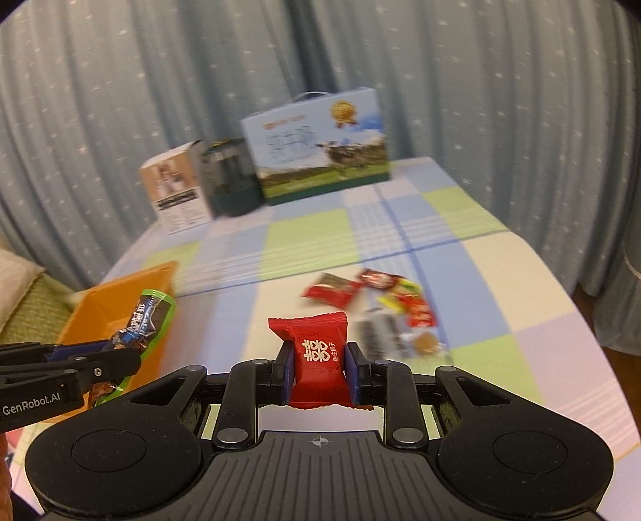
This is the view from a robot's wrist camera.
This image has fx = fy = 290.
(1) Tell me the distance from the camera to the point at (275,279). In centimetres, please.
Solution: 43.2 centimeters.
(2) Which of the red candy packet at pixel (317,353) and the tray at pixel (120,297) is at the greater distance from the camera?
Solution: The tray.
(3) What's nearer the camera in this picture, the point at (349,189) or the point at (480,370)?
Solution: The point at (480,370).
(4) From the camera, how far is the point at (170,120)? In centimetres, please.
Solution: 71.5 centimeters.
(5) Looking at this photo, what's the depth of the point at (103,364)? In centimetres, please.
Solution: 14.3 centimeters.
